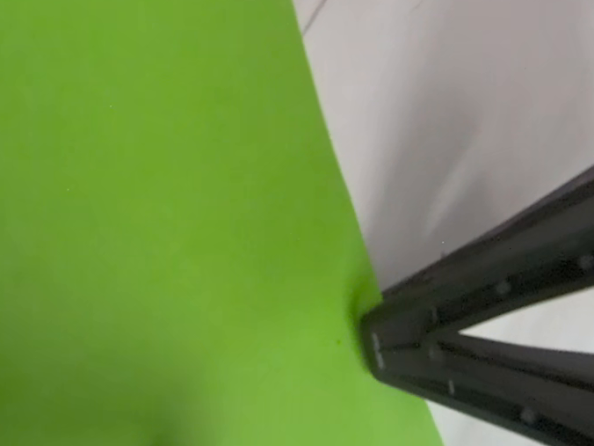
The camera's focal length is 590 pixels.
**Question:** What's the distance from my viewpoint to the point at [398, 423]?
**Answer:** approximately 0.148 metres

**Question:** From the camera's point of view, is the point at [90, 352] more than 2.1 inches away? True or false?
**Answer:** true

